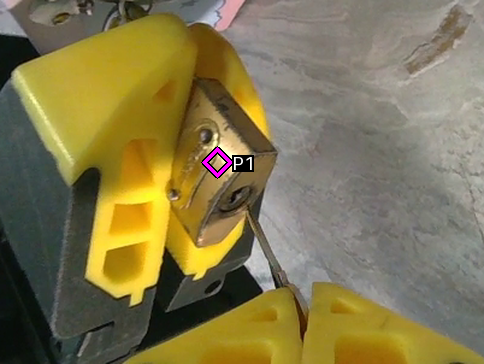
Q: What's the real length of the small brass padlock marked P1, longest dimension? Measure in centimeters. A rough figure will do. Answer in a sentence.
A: End to end, the small brass padlock marked P1 spans about 3 cm.
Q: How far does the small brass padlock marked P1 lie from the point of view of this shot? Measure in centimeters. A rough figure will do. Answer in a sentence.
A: The distance from the camera to the small brass padlock marked P1 is 10 cm.
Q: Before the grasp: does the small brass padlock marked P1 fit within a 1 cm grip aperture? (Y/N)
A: N
